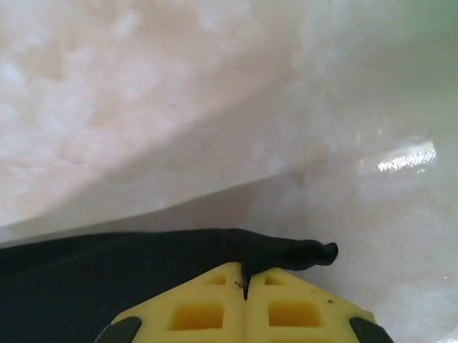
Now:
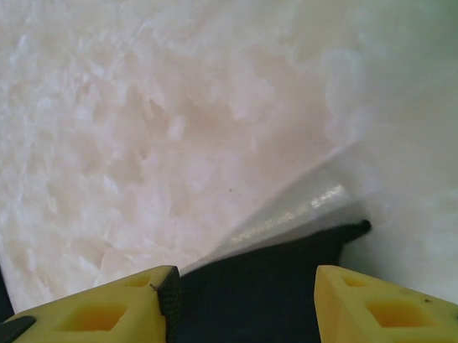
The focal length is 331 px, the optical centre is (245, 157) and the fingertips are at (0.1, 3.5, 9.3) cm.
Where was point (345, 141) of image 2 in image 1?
[309, 76]
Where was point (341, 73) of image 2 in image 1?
[324, 7]
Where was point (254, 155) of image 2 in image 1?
[211, 71]
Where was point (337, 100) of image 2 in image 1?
[313, 33]
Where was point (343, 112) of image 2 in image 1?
[315, 47]
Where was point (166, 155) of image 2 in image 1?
[103, 52]
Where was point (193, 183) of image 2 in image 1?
[128, 90]
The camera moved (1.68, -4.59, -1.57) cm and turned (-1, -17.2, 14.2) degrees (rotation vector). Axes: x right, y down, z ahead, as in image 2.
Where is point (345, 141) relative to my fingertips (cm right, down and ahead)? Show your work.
In image 1: (309, 76)
Lens distortion: small
With the camera's turn undone = (309, 76) rotated by (1, 17.2, -14.2) degrees = (395, 33)
Shift in y = 33 - 141 = -108 px
Pixels from centre = 33 - 157 = -124 px
Depth = (focal length * move down - pixels from centre * move ahead) / shift = (331 * (-4.59) - (-124) * (-1.57)) / (-108) = (-1519.29 - 194.68) / (-108) = -1713.97 / (-108) = 15.9 cm
Right of the camera = (x - centre x) * depth / focal length = (345 - 245) * 15.9 / 331 = 4.8 cm
Down from the camera = (y - centre y) * depth / focal length = (141 - 157) * 15.9 / 331 = -0.8 cm
From the fingertips = (right, down, depth) - fingertips = (4.8, -0.8, 15.9) - (0.1, 3.5, 9.3) = (4.7, -4.3, 6.6) cm
Would closing now pinch that exact spot? no
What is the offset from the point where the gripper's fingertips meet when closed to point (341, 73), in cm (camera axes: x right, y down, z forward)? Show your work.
In image 1: (324, 7)
Lens distortion: small
With the camera's turn undone = (324, 7) rotated by (1, 17.2, -14.2) degrees = (393, -47)
Shift in y = -47 - 73 = -120 px
Pixels from centre = -47 - 157 = -204 px
Depth = (focal length * move down - pixels from centre * move ahead) / shift = (331 * (-4.59) - (-204) * (-1.57)) / (-120) = (-1519.29 - 320.28) / (-120) = -1839.57 / (-120) = 15.3 cm
Right of the camera = (x - centre x) * depth / focal length = (341 - 245) * 15.3 / 331 = 4.4 cm
Down from the camera = (y - centre y) * depth / focal length = (73 - 157) * 15.3 / 331 = -3.9 cm
From the fingertips = (right, down, depth) - fingertips = (4.4, -3.9, 15.3) - (0.1, 3.5, 9.3) = (4.3, -7.4, 6.0) cm
Would closing now pinch that exact spot? no
